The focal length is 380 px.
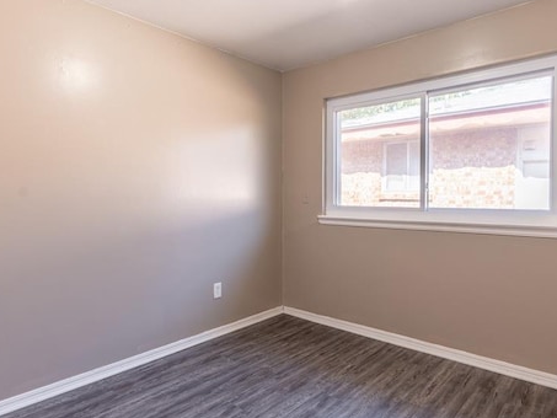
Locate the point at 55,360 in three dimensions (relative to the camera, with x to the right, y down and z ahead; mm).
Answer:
(-1299, 885, 2240)

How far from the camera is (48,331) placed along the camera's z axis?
2.21 metres

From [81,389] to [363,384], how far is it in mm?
1706

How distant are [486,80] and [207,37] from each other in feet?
6.59

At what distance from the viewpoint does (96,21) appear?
2.34 m

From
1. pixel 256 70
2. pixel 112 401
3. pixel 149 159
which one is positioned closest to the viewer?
pixel 112 401

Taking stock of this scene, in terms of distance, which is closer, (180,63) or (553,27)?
(553,27)

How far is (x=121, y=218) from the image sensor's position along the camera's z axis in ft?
8.21

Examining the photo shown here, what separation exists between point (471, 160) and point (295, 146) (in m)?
1.55

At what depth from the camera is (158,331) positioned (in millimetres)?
2739

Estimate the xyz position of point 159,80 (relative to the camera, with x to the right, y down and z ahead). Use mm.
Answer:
(-843, -909, 2681)

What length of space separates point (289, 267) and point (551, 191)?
220cm

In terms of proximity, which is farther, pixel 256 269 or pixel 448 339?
pixel 256 269

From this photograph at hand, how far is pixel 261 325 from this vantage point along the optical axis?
3428mm

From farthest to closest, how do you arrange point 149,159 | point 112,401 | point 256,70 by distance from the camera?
1. point 256,70
2. point 149,159
3. point 112,401

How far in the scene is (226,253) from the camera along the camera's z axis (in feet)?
10.6

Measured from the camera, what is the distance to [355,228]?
322cm

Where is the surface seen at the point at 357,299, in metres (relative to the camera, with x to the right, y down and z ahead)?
(0.67, 0.76, 3.24)

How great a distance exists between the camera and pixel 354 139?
336 cm

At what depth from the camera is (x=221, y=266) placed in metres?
3.18

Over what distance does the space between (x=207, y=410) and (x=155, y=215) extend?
130 cm

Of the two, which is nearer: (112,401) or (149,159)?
(112,401)

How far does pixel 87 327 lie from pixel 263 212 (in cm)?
172
